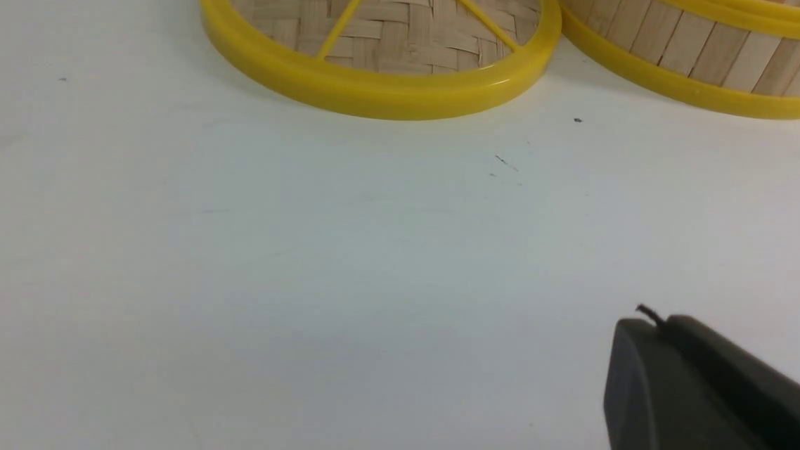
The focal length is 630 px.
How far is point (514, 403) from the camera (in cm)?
21.9
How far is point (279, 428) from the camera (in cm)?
20.3
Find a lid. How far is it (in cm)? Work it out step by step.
Pixel: (383, 22)
Edge pixels: (205, 31), (560, 31)
Apparent size = 560 - 205 = 355 px
True size ~ 20.3 cm
Depth = focal length * true size / apparent size = 630 * 20.3 / 355 = 36.0 cm
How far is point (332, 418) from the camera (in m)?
0.208
